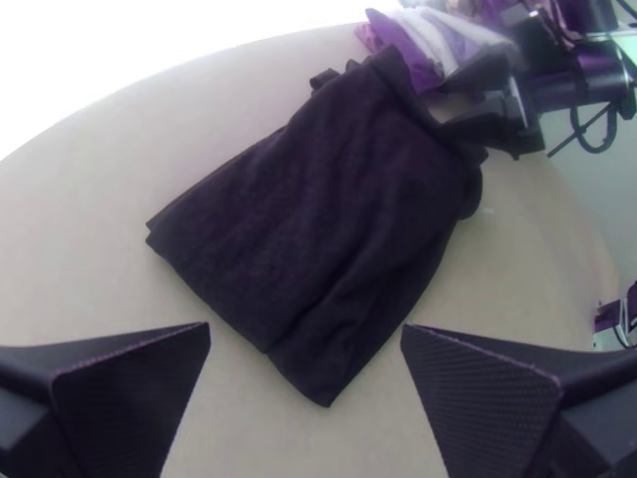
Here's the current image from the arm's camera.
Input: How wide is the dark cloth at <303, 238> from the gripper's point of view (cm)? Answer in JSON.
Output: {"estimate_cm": 17.2}
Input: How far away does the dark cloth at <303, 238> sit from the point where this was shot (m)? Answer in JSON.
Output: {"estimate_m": 0.209}
